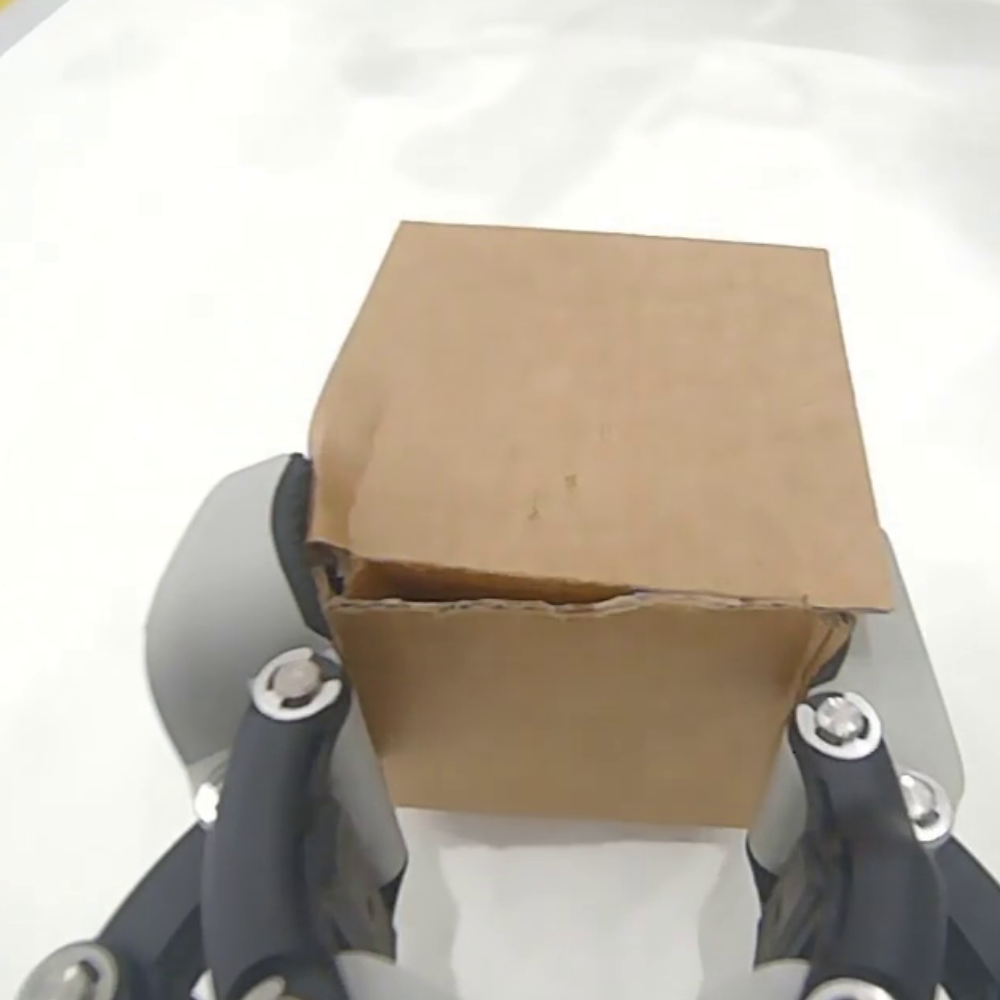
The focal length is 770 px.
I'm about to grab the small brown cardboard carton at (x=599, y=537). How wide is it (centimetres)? 7.7 centimetres.
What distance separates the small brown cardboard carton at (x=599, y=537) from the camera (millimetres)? 101 millimetres.
